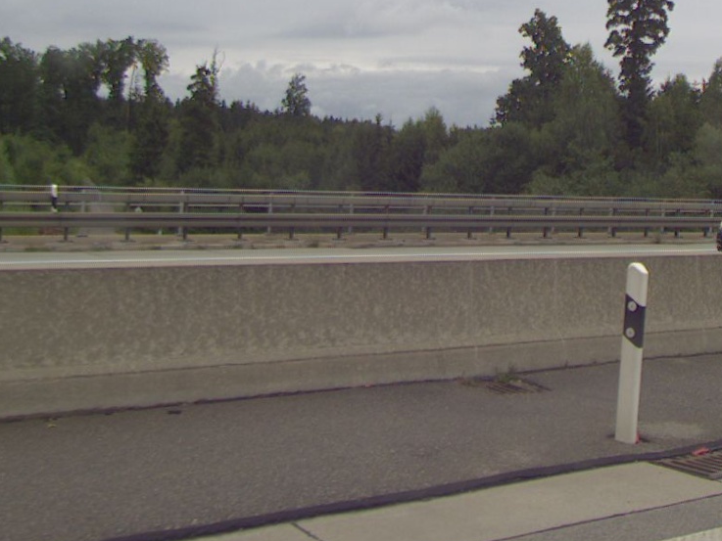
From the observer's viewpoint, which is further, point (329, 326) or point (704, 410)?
point (329, 326)

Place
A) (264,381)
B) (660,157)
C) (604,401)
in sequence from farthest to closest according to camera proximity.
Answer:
(660,157)
(264,381)
(604,401)

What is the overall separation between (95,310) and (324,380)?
5.52 ft

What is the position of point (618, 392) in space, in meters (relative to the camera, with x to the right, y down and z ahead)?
(1.92, 0.87, 7.10)

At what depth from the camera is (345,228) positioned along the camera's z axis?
25.9m

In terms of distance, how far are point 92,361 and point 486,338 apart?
3049mm

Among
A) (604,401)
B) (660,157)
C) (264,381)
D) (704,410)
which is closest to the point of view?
(604,401)

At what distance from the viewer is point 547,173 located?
67873 mm

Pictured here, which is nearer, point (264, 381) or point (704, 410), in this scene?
point (704, 410)

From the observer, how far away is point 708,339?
8906 millimetres

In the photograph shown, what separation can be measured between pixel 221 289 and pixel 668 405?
3.21m

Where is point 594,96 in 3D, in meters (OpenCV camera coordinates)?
(17.80, -12.73, 71.56)

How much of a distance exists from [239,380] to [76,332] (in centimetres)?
113

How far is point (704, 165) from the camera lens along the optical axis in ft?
205

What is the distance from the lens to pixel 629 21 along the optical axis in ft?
253

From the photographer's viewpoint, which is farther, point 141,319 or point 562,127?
point 562,127

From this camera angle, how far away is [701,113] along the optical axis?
7037cm

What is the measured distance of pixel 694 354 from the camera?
8.50 metres

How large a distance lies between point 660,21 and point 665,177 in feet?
60.6

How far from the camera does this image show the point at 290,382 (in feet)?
22.9

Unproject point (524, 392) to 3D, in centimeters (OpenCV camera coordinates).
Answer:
(122, 86, 713)

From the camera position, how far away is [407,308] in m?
7.51

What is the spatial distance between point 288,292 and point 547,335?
235 centimetres
